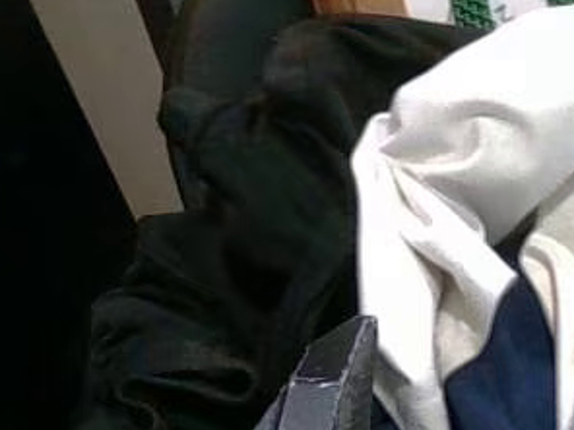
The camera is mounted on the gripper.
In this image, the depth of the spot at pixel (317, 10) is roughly 37 centimetres.
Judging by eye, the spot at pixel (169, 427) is 25 centimetres from the camera.
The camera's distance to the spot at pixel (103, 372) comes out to 27 centimetres.
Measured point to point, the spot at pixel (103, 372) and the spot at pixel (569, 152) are 17 centimetres apart.
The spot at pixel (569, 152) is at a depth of 26 centimetres.
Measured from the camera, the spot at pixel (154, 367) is 26 centimetres away.
